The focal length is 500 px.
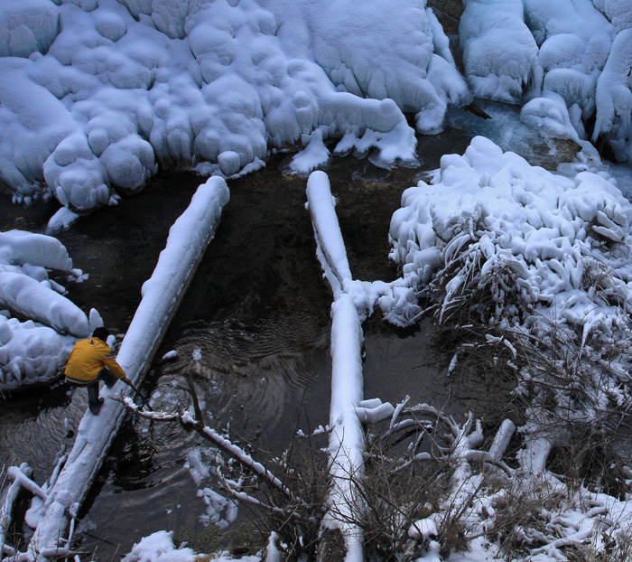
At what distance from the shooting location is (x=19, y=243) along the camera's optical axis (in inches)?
275

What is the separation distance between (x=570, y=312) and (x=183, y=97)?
797 cm

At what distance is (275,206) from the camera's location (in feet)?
29.5

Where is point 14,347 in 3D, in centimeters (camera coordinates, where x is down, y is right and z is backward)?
(75, -342, -566)

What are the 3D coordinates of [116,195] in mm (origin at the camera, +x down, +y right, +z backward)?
(-1576, -3676, -9203)

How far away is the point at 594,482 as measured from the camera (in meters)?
4.46

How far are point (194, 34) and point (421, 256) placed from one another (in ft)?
22.8

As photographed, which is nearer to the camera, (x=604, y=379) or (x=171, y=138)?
(x=604, y=379)

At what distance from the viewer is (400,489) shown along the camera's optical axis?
358 cm

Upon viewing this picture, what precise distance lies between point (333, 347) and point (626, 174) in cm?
755

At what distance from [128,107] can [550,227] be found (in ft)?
25.4

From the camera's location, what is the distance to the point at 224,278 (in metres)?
7.57

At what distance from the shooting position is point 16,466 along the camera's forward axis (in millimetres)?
4910

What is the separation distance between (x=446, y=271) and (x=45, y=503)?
5111 millimetres

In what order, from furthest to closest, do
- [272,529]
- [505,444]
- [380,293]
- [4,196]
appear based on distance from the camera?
[4,196]
[380,293]
[505,444]
[272,529]

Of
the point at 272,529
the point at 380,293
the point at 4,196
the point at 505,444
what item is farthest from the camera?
the point at 4,196

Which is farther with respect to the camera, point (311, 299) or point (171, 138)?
point (171, 138)

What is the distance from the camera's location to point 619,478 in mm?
4434

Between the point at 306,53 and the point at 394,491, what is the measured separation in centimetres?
964

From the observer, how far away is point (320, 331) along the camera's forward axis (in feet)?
21.7

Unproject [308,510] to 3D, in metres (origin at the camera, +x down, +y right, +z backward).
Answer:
(1.63, -0.05, -3.56)

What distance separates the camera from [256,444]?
17.4 feet

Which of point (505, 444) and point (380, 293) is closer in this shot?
point (505, 444)
